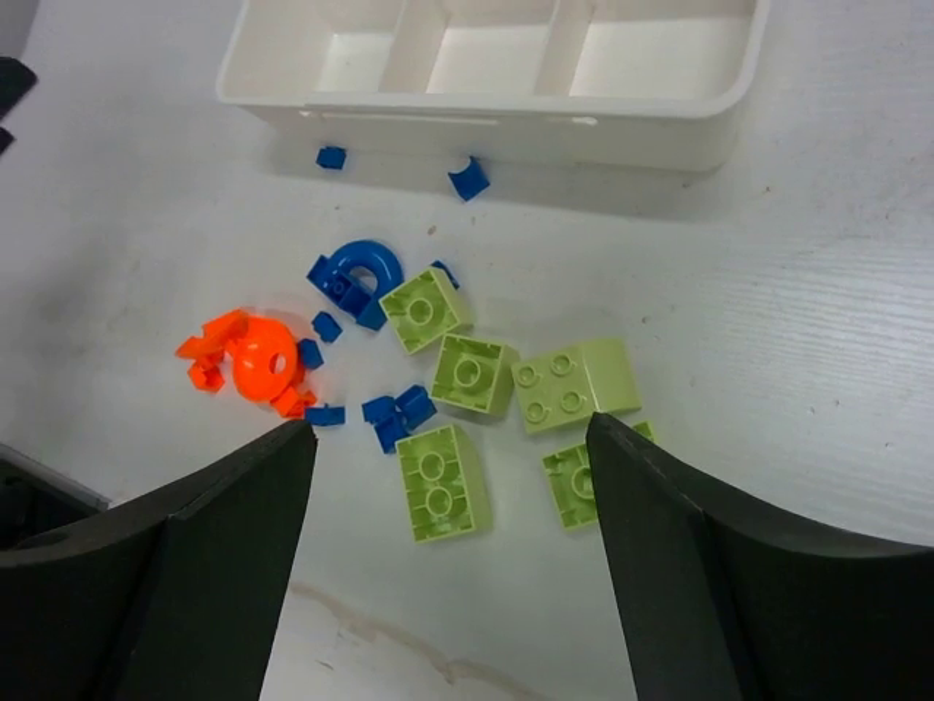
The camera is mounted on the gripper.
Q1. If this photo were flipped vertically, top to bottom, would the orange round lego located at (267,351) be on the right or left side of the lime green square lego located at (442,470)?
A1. left

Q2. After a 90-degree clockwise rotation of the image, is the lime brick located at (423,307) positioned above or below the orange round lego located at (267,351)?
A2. below

